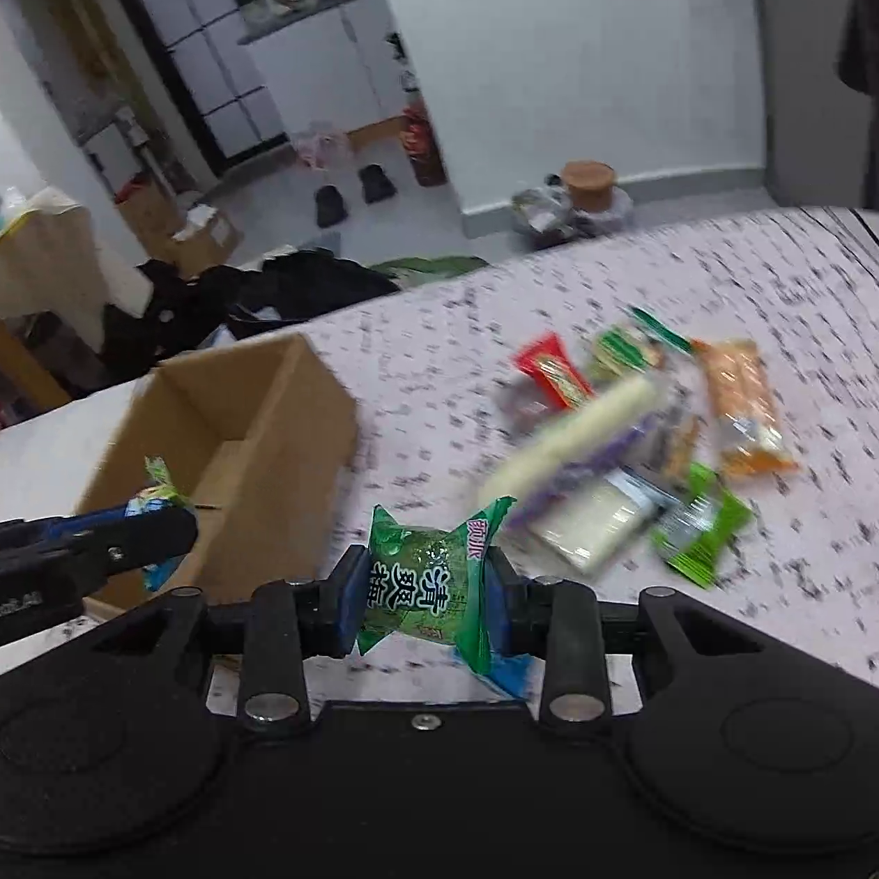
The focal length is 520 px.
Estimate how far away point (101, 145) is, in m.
2.046
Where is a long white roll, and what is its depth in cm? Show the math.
Location: (576, 436)
Opposite edges: (554, 422), (581, 460)
Size in the image = √((581 − 554)² + (460 − 422)²) = 47 px
Real size ≈ 2.5 cm
Depth = focal length × real size / size in the image = 520 × 2.5 / 47 = 27.7 cm
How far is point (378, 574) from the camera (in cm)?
13.4
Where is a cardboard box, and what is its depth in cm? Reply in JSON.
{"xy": [265, 477], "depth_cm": 28.0}
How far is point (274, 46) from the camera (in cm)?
185.5
